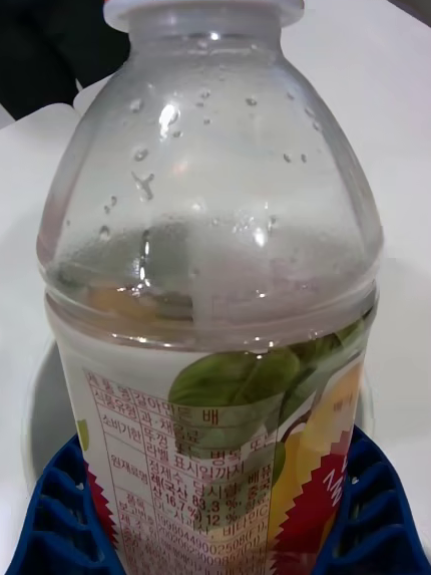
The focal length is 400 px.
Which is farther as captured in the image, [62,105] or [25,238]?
[62,105]

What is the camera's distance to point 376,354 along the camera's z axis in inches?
18.31

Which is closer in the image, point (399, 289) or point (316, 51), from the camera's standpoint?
point (399, 289)

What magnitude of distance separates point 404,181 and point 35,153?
56.9 cm

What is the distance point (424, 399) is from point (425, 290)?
0.139m

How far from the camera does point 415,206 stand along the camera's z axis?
1.798 ft

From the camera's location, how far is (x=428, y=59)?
0.667 m

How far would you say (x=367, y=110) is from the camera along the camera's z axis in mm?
623

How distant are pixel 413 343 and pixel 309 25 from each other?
60.1cm

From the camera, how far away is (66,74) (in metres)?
0.792

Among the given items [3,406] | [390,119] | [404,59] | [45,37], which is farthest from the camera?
[45,37]

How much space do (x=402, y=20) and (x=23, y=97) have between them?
2.405ft

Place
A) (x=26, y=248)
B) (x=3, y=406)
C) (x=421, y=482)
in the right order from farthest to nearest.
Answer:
(x=26, y=248) > (x=3, y=406) > (x=421, y=482)

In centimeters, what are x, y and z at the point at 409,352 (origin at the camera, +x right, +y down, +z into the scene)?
(22.9, 7.7, 46.3)

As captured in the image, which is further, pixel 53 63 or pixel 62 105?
pixel 53 63

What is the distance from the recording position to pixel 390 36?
0.690 metres

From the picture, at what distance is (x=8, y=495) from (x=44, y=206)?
1.268 feet

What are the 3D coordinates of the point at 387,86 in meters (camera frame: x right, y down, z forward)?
(0.281, -0.328, 0.641)

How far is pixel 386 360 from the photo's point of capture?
0.461 m

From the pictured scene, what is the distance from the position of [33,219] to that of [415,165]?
56.7cm

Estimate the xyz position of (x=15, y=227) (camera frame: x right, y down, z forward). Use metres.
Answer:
(-0.291, -0.088, 0.571)

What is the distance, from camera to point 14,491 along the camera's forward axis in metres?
0.421

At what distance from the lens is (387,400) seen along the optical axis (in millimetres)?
441
